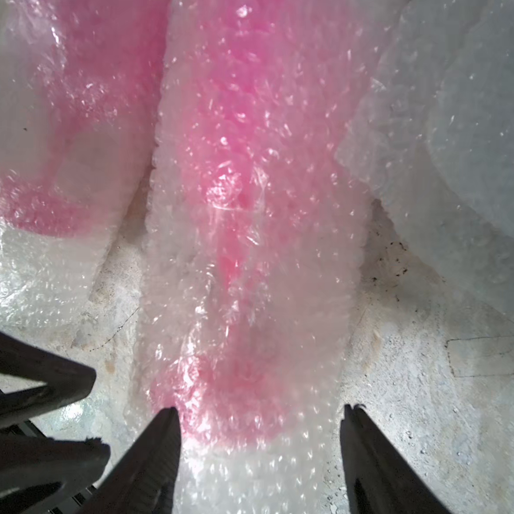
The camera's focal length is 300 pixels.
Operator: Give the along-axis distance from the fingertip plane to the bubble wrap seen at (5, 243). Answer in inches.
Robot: 3.9
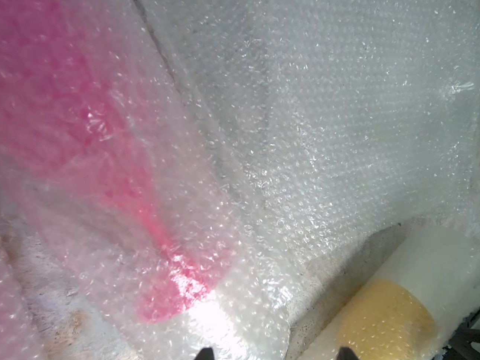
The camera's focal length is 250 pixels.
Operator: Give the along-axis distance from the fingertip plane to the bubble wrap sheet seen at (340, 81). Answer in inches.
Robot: 9.1
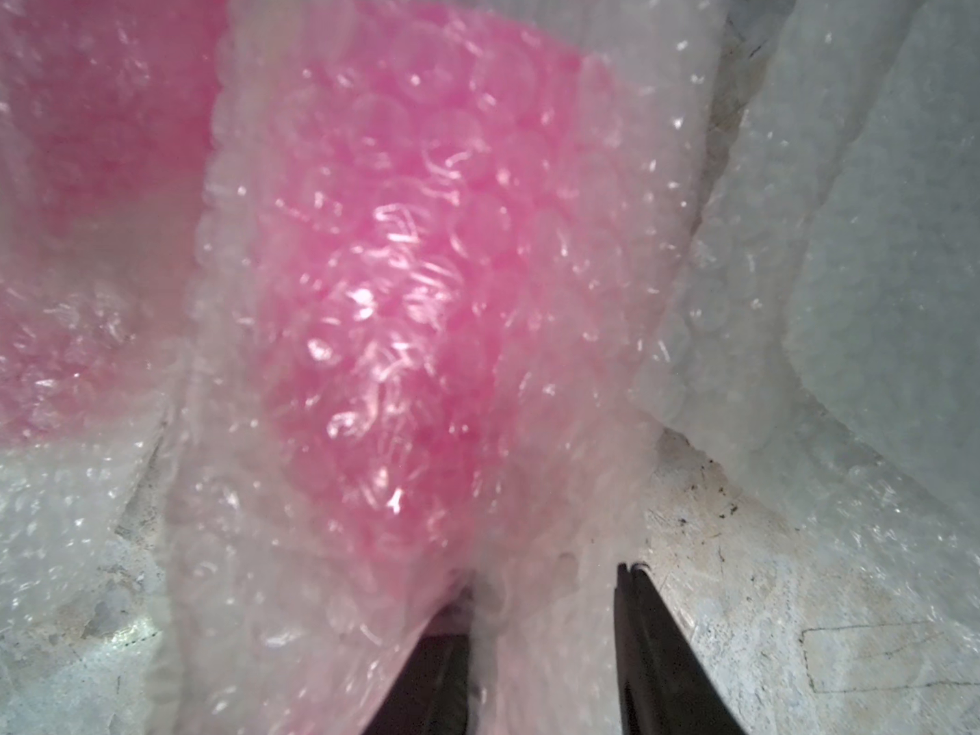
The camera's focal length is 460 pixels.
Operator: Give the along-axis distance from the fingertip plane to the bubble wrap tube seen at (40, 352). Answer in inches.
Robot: 2.1
